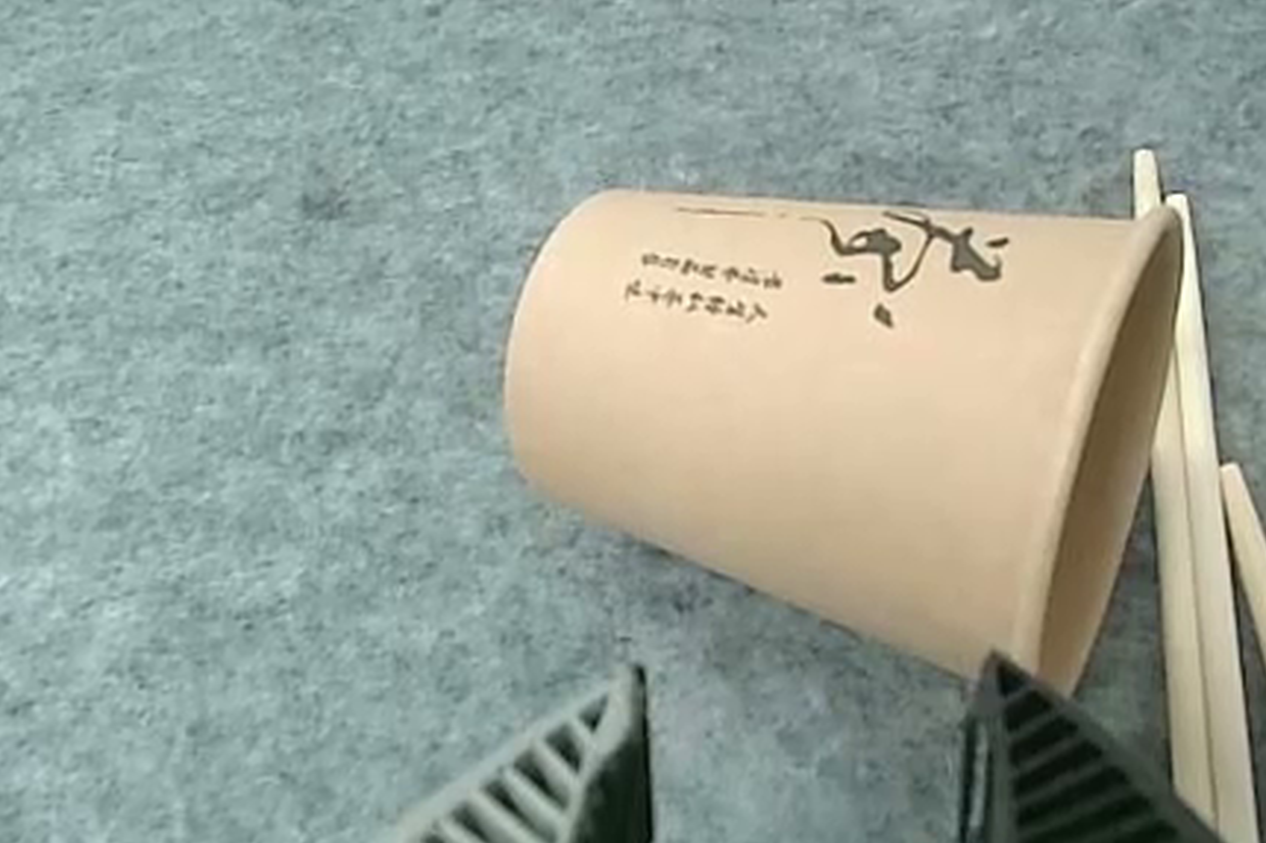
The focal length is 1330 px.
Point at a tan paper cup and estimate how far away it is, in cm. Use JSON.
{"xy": [876, 412], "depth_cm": 15.4}
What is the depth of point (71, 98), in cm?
29.2
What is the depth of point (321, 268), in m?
0.27
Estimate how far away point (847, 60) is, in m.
0.28
